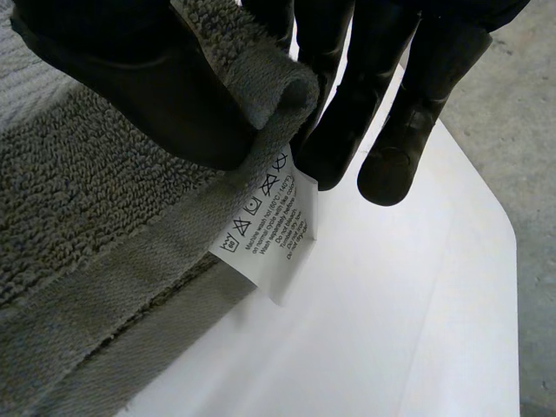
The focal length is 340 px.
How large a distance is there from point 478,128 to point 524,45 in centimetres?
11.2

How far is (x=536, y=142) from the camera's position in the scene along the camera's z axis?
0.46m

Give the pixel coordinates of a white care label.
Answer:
(268, 234)

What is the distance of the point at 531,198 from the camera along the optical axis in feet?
1.62

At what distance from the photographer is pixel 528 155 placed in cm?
47.2

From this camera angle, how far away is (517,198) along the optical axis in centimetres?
50.2

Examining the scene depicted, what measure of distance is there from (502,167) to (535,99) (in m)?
0.10

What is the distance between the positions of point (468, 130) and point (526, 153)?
0.265 feet

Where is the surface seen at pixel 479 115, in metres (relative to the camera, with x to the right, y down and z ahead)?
(0.289, -0.128, 0.481)

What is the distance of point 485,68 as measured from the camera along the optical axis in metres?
0.45

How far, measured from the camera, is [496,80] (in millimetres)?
453

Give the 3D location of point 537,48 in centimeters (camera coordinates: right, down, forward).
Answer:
(32.3, -19.4, 41.8)

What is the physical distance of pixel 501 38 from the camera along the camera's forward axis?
431 mm

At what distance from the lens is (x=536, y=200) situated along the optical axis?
49.1cm

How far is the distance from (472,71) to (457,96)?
0.120 ft
